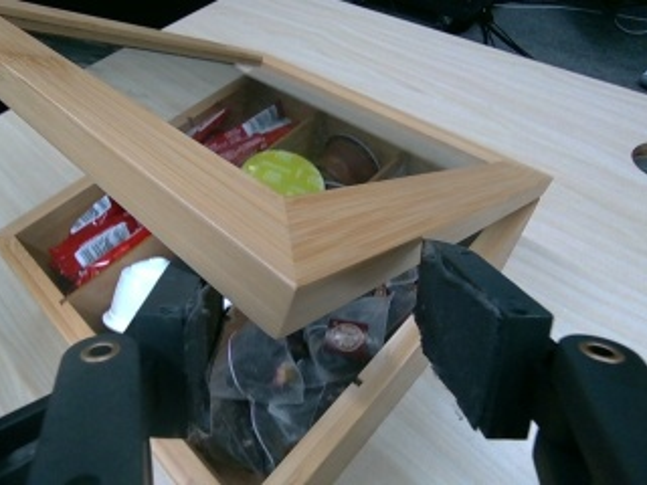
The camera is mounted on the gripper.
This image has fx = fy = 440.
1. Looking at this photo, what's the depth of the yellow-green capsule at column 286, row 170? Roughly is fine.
275 millimetres.
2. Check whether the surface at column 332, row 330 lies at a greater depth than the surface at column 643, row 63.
Nope.
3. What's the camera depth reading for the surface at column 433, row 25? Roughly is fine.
1697 millimetres.
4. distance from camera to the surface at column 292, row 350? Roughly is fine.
217 millimetres.
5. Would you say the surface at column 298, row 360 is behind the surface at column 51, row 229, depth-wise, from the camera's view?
Nope.
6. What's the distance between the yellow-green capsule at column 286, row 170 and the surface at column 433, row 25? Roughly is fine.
1677 millimetres.
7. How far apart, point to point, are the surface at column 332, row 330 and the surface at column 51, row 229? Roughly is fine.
189 millimetres.
